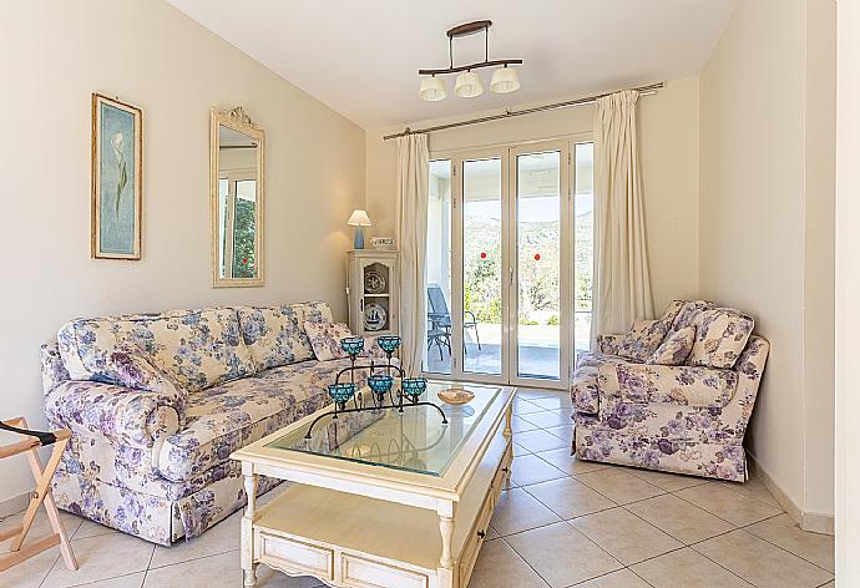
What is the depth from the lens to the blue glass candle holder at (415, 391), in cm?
220.3
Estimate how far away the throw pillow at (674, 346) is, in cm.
268.9
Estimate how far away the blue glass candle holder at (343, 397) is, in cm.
197.9
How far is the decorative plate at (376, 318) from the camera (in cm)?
481.6
